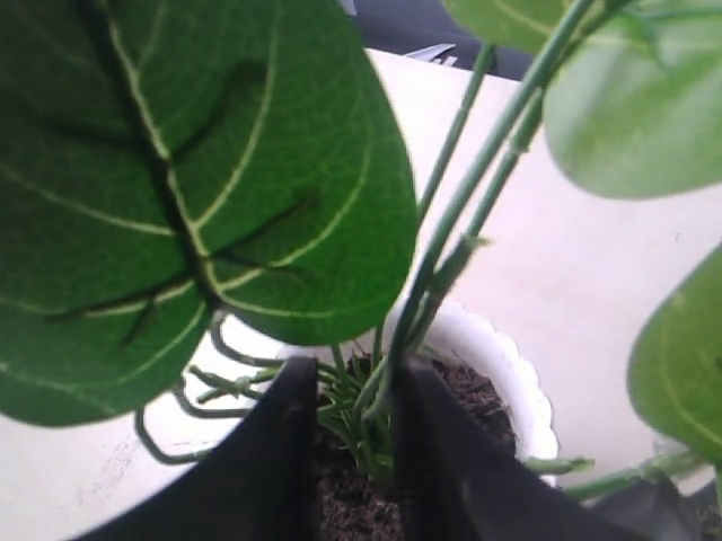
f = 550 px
In terms of distance to the camera, which is greater: the spot at pixel (635, 229) or the spot at pixel (300, 452)?
=> spot at pixel (635, 229)
Which one is deeper in the image, the spot at pixel (618, 453) or the spot at pixel (428, 494)?
=> spot at pixel (618, 453)
Give the depth of the spot at pixel (600, 386) relative to the camera. Answer in inches. Digits only.
=> 11.5
For the spot at pixel (583, 293) and the spot at pixel (522, 400), which is farther from the camera?
=> spot at pixel (583, 293)
Judging from the image, how far is the spot at pixel (583, 293) from the spot at pixel (522, 400)? Answer in inches. Digits only.
=> 5.1
